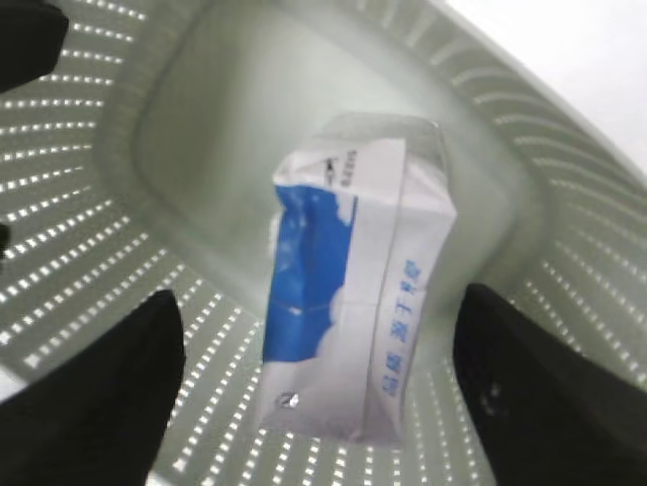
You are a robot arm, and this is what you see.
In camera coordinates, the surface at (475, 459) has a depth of 26cm.
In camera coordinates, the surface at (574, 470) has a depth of 7cm.
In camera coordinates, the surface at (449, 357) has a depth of 26cm.
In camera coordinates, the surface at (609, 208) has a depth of 23cm.
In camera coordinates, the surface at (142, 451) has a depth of 10cm.
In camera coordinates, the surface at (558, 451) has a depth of 7cm.
